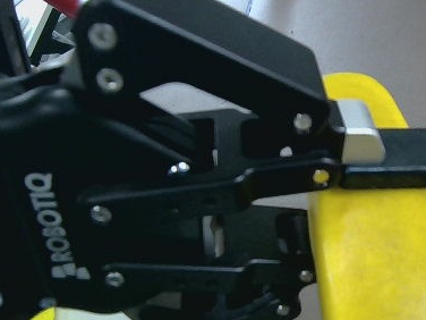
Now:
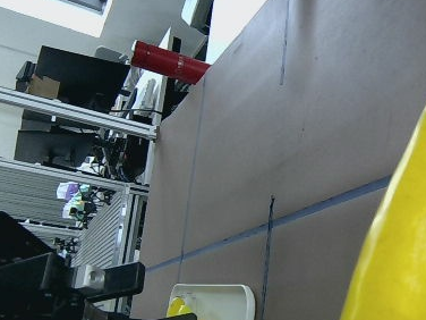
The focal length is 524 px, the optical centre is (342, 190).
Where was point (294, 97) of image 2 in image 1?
hidden
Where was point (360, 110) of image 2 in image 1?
hidden
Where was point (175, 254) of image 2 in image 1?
hidden
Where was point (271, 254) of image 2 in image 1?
hidden
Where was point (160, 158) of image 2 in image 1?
hidden
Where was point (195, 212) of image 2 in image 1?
hidden
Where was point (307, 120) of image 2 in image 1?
hidden
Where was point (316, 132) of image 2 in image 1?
hidden
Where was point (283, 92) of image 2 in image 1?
hidden
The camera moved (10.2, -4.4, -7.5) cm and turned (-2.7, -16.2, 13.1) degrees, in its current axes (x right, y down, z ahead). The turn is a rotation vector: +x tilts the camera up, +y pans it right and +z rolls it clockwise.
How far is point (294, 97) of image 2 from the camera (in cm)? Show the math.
Same point in image 1: hidden, so can't triangulate
Depth ≈ 71.0 cm
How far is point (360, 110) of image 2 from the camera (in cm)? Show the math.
Same point in image 1: hidden, so can't triangulate
Depth ≈ 55.2 cm
